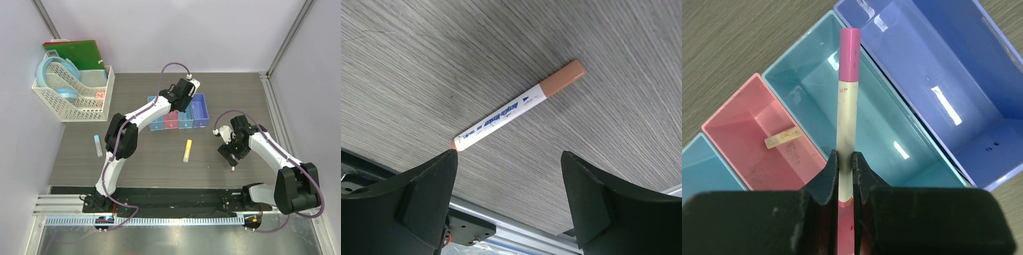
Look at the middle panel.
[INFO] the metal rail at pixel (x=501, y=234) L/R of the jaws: left
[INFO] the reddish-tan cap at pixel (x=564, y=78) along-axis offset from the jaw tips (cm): 3.3
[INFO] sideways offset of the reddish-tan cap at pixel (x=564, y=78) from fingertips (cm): 3.7 to the right
